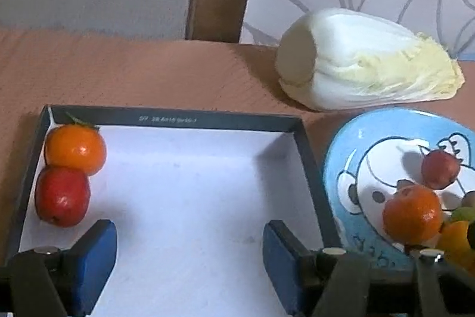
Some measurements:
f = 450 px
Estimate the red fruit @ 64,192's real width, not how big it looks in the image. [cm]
3.1

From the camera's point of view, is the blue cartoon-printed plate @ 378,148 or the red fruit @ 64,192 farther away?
blue cartoon-printed plate

